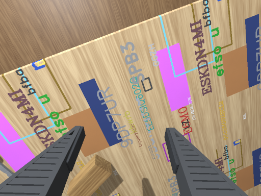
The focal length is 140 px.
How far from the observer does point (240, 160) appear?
268 millimetres

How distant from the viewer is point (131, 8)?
770 millimetres

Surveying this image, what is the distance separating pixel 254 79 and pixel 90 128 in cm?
25.5

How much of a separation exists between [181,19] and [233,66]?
0.339ft

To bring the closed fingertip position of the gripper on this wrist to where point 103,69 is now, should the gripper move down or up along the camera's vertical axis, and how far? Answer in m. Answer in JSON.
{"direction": "up", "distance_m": 0.060}

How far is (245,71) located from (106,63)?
20.3cm

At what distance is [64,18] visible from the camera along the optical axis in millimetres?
729

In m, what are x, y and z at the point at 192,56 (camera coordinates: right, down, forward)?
(0.082, -0.054, 0.189)

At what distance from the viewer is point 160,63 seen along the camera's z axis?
18.5 cm

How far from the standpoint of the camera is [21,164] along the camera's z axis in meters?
0.192

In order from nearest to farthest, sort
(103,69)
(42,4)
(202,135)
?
(103,69) < (202,135) < (42,4)

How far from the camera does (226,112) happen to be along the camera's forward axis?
0.747ft

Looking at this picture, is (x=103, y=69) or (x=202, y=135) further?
(x=202, y=135)

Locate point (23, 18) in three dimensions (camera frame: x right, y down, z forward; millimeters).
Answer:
(-526, -386, 700)

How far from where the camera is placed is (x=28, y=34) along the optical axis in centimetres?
72.3

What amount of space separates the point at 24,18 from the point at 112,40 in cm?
79.9

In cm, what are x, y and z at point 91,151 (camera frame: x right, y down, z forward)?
(-5.6, 7.7, 20.5)

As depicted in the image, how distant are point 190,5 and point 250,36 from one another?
0.100 meters

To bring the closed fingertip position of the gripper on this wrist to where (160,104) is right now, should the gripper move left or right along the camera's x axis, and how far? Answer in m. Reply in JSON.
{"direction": "right", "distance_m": 0.047}

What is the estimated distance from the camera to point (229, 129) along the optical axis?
0.240 meters

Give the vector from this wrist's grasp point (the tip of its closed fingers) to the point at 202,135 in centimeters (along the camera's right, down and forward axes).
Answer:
(12.2, 3.5, 12.5)

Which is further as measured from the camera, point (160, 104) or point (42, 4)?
point (42, 4)

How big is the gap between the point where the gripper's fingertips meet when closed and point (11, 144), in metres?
0.167

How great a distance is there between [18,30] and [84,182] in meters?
0.845

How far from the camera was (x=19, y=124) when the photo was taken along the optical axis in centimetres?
17.6

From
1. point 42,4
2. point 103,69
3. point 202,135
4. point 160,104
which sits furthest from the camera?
point 42,4
